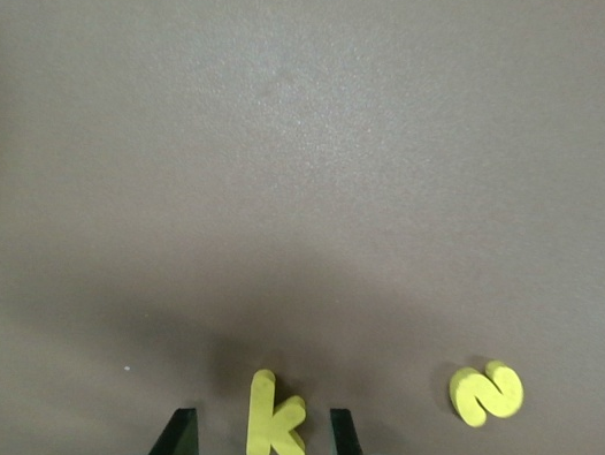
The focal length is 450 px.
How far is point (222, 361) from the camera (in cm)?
16.7
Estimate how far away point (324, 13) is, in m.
0.15
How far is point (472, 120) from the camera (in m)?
0.16
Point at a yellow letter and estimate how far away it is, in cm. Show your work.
Pixel: (272, 425)
Edge pixels: (248, 415), (303, 420)
Apparent span = √((303 - 248)² + (420 - 415)²) = 55 px
Actual span ≈ 2.0 cm
Depth = focal length · actual span / apparent span = 450 · 2.0 / 55 = 16.4 cm
